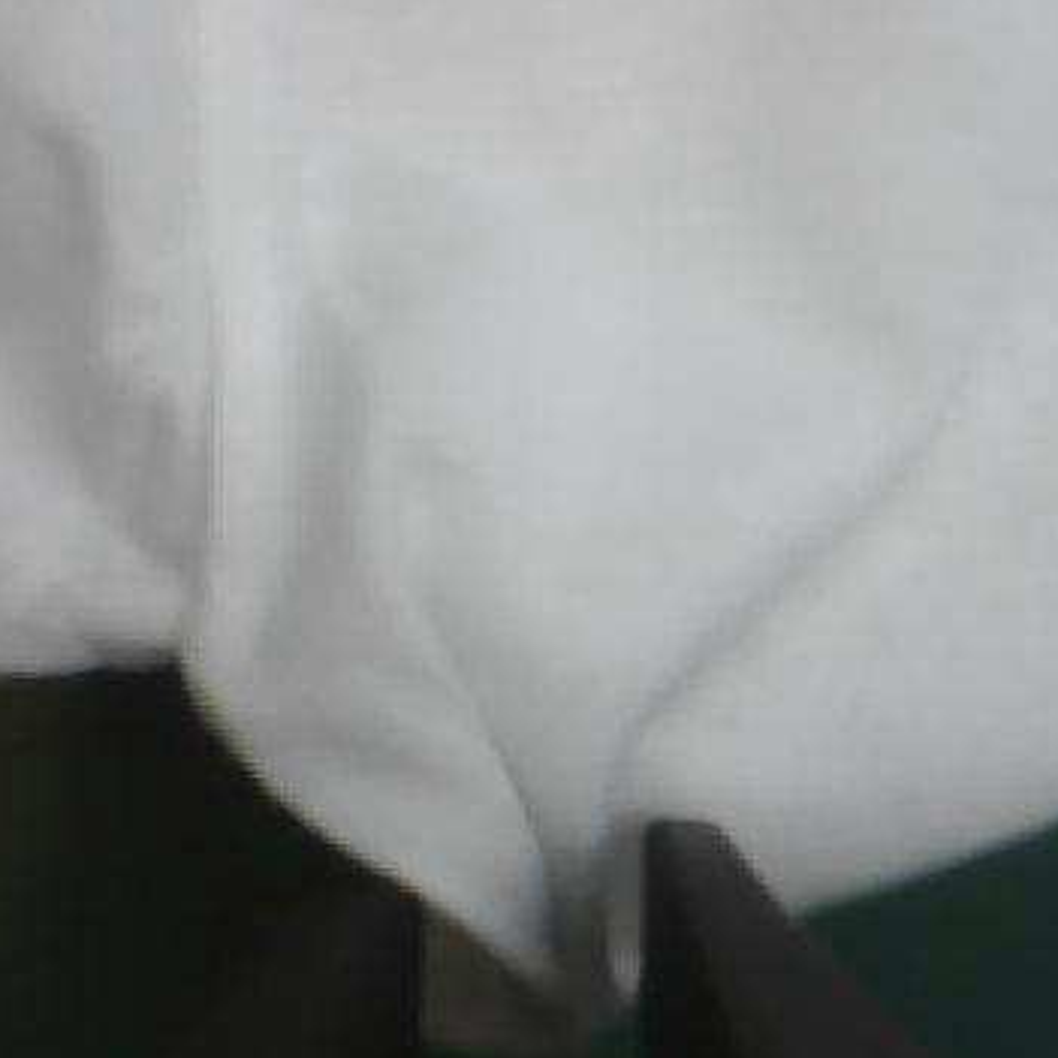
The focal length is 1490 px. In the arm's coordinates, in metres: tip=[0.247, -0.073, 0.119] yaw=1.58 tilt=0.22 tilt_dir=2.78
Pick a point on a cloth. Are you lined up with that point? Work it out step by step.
Cloth: at (800, 369)
Spot straight below the gripper: (539, 881)
Offset right in the image: about 0.028 m
Offset up in the image: about 0.043 m
Image right, in the arm's axes = (cos(yaw), sin(yaw)) = (cos(1.58), sin(1.58)) = (-0.009, 1.000)
Image up, in the arm's axes = (-sin(yaw), cos(yaw)) = (-1.000, -0.009)
Move = offset right * image right + offset up * image up = 0.028 * (-0.009, 1.000) + 0.043 * (-1.000, -0.009) = (-0.043, 0.028) m
Goal = tip + move = (0.247, -0.073) + (-0.043, 0.028) = (0.204, -0.045) m
Length of the move = sqrt((-0.043)^2 + 0.028^2) = 0.051 m
Lined up (within 0.02 m)? 0.051 >= 0.02, so no
